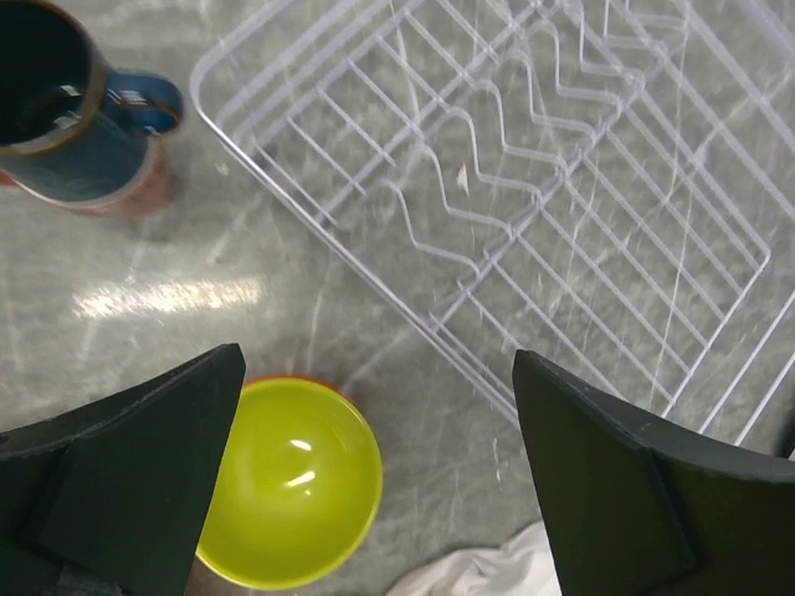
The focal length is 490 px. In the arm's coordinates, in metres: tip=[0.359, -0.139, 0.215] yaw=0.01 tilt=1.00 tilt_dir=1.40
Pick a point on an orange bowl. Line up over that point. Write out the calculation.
Orange bowl: pixel (299, 385)
Spot straight below the gripper: (314, 352)
Error right in the picture ≈ -0.014 m
Error up in the picture ≈ -0.018 m
Picture right, in the arm's axes = (cos(yaw), sin(yaw)) = (cos(0.01), sin(0.01)) = (1.000, 0.010)
Picture up, in the arm's axes = (-sin(yaw), cos(yaw)) = (-0.010, 1.000)
Move = error right * picture right + error up * picture up = -0.014 * (1.000, 0.010) + (-0.018) * (-0.010, 1.000) = (-0.014, -0.018) m
Target = tip + move = (0.359, -0.139) + (-0.014, -0.018) = (0.345, -0.157) m
Length of the move = sqrt((-0.014)^2 + (-0.018)^2) = 0.023 m
Lined up already (within 0.02 m)? 0.023 >= 0.02, so no
